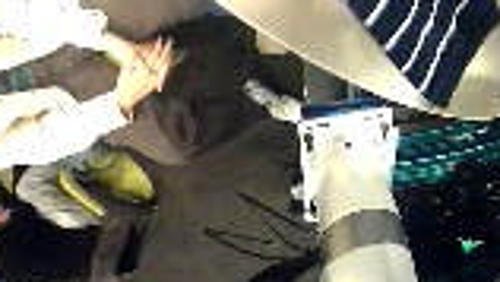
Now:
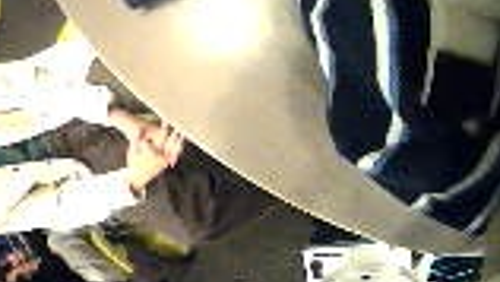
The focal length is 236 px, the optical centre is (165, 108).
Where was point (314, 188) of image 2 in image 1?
[321, 44]
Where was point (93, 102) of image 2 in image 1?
[85, 27]
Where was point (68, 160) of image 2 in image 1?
[51, 89]
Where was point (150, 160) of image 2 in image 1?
[141, 79]
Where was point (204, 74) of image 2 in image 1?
out of view
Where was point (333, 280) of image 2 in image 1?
[323, 150]
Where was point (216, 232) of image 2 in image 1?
[200, 150]
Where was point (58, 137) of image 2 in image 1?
[42, 69]
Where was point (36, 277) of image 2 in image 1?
[8, 227]
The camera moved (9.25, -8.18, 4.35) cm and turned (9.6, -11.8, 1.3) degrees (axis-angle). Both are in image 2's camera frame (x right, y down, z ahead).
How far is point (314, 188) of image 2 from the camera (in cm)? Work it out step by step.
Match in image 1: (321, 44)
Lens distortion: too large to triangulate
Depth by eye ≈ 12.4 cm
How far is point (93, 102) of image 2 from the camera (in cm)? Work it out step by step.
Match in image 1: (85, 27)
Lens distortion: small
With the camera's turn undone = (85, 27) rotated by (-9.6, 11.8, -1.3) degrees = (137, 73)
Parallax in x = 137 − 93 = 44 px
Pixels from centre = 137 − 165 = -28 px
Depth = (focal length × move right − pixels from centre × move ahead) / parallax = (236 × 9.25 − (-28) × 4.35) / 44 = (2183 − (-121.8)) / 44 = 2304.8 / 44 = 52.4 cm
